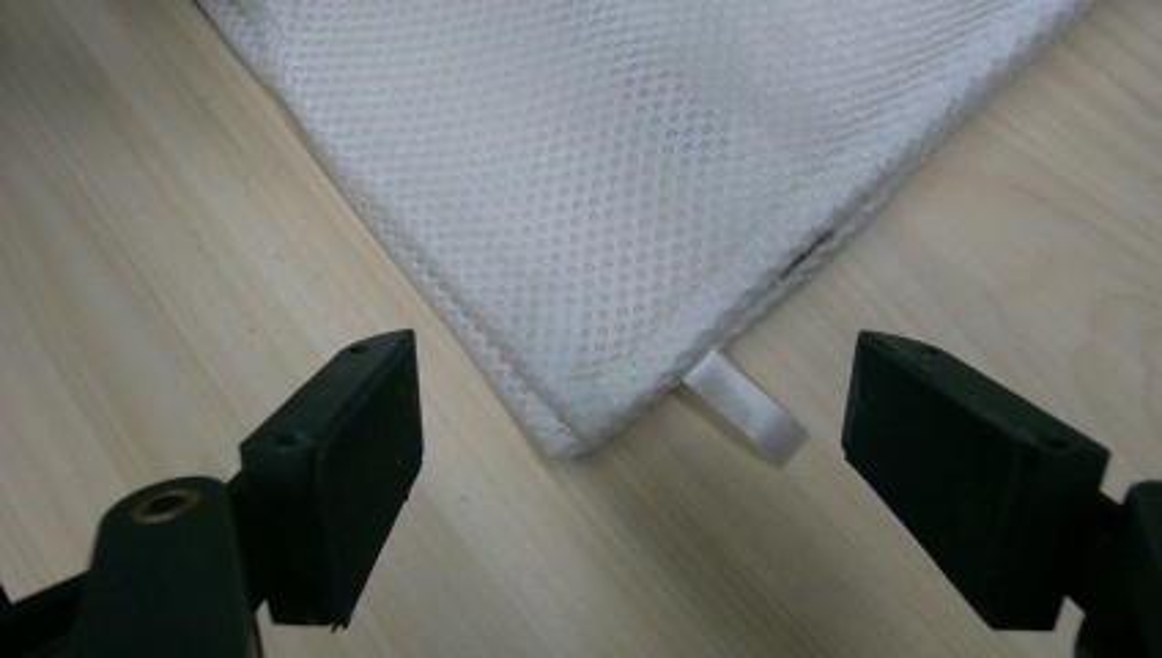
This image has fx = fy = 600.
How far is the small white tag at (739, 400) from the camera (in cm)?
14.2
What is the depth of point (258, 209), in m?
0.170
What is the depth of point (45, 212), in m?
0.180
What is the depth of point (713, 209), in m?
0.150
